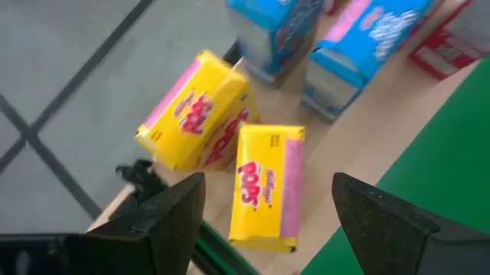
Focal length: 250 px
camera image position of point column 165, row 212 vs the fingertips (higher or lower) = Lower.
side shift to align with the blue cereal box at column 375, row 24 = Right by 65 mm.
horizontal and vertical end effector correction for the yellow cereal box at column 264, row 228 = Left by 1 mm / down by 37 mm.
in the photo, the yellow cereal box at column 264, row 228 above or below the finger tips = Below.
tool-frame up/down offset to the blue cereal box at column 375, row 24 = Up by 70 mm.
